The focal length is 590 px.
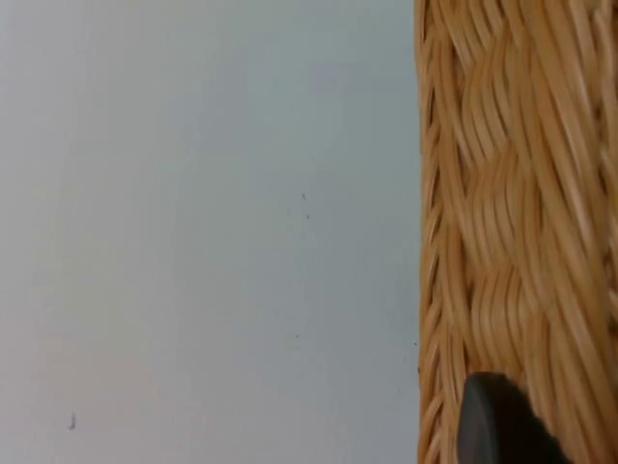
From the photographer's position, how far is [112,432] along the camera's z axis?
24.9cm

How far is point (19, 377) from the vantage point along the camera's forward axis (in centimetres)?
23.5

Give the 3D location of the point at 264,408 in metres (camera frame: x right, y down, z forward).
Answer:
(-0.023, 0.080, 0.285)

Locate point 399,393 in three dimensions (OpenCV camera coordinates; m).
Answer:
(0.048, 0.083, 0.327)

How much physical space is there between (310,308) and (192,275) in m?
0.066

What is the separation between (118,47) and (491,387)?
0.794 feet

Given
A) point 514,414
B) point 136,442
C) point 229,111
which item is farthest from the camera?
point 229,111

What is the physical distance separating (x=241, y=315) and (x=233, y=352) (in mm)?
18

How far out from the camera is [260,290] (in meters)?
0.296

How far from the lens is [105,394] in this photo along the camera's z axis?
25.0cm

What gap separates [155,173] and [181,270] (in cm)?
4.7

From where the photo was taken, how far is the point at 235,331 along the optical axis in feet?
0.934

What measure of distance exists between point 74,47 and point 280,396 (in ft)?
0.618

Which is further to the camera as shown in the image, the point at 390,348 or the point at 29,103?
the point at 390,348

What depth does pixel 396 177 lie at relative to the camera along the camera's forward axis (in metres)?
0.355

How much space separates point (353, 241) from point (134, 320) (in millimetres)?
128

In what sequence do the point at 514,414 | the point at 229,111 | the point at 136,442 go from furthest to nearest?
the point at 229,111 > the point at 136,442 > the point at 514,414

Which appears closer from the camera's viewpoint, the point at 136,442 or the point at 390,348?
the point at 136,442

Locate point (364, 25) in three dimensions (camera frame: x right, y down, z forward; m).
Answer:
(0.032, -0.132, 0.363)

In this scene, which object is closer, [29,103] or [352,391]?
[29,103]

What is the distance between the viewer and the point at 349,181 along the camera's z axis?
33.6 centimetres

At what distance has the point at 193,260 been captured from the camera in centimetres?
28.1

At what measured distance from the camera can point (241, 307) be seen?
289mm
